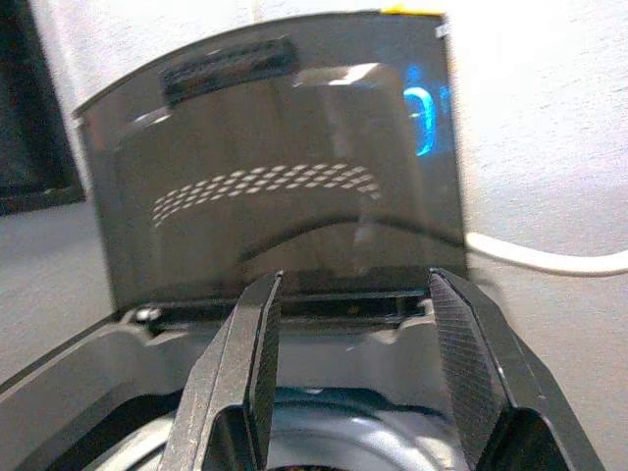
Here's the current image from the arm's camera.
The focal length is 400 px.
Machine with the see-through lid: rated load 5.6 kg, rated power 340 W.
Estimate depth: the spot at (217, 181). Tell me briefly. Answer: That's 43.9 centimeters.
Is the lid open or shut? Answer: The lid is open.
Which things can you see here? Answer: There is a dark see-through lid, a grey machine body, two gripper fingers, a white hose or cable, a pale wall and a dark object at the left edge.
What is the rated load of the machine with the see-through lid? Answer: Its rated load is 5.6 kg.
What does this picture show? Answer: Two dark gripper fingers reach over an open grey machine, possibly a washing machine, with a dark see-through lid raised against a pale wall.
